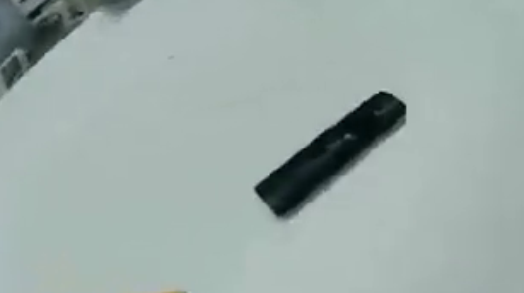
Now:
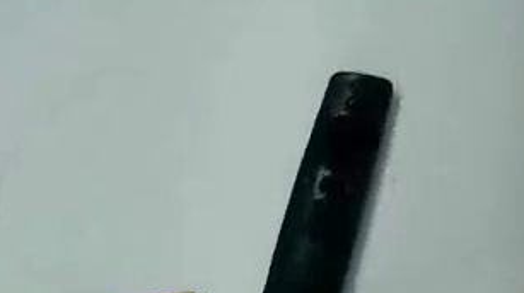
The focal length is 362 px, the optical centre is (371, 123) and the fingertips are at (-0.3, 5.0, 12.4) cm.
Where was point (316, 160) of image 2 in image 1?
[345, 129]
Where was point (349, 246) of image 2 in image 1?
[325, 177]
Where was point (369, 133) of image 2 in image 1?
[378, 128]
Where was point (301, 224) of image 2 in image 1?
[315, 152]
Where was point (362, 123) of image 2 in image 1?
[380, 121]
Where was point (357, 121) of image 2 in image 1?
[379, 119]
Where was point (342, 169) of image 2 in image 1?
[361, 137]
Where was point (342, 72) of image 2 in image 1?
[387, 94]
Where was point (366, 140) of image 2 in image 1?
[375, 129]
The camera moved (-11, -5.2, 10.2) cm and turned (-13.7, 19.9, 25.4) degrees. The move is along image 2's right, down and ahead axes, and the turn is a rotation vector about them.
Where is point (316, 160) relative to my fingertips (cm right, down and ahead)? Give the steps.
Match in image 1: (345, 129)
Lens distortion: small
With the camera's turn undone = (345, 129) rotated by (13.7, -19.9, -25.4) degrees = (197, 82)
Disparity in x = 197 - 316 = -119 px
Pixels from centre = 197 - 371 = -174 px
Depth = (focal length * move right - pixels from centre * move ahead) / disparity = (362 * (-11) - (-174) * 10.2) / (-119) = (-3982 - (-1774.8)) / (-119) = -2207.2 / (-119) = 18.5 cm
Right of the camera = (x - centre x) * depth / focal length = (316 - 371) * 18.5 / 362 = -2.8 cm
Down from the camera = (y - centre y) * depth / focal length = (160 - 123) * 18.5 / 362 = 1.9 cm
Offset = (right, down, depth) - fingertips = (-2.8, 1.9, 18.5) - (-0.3, 5.0, 12.4) = (-2.5, -3.1, 6.1) cm
Between the fingers? no
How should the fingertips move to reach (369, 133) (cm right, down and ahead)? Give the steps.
Match in image 1: (378, 128)
Lens distortion: small
With the camera's turn undone = (378, 128) rotated by (13.7, -19.9, -25.4) degrees = (231, 66)
Disparity in x = 231 - 369 = -138 px
Pixels from centre = 231 - 371 = -140 px
Depth = (focal length * move right - pixels from centre * move ahead) / disparity = (362 * (-11) - (-140) * 10.2) / (-138) = (-3982 - (-1428)) / (-138) = -2554 / (-138) = 18.5 cm
Right of the camera = (x - centre x) * depth / focal length = (369 - 371) * 18.5 / 362 = -0.1 cm
Down from the camera = (y - centre y) * depth / focal length = (133 - 123) * 18.5 / 362 = 0.5 cm
Offset = (right, down, depth) - fingertips = (-0.1, 0.5, 18.5) - (-0.3, 5.0, 12.4) = (0.2, -4.5, 6.1) cm
Between the fingers? no
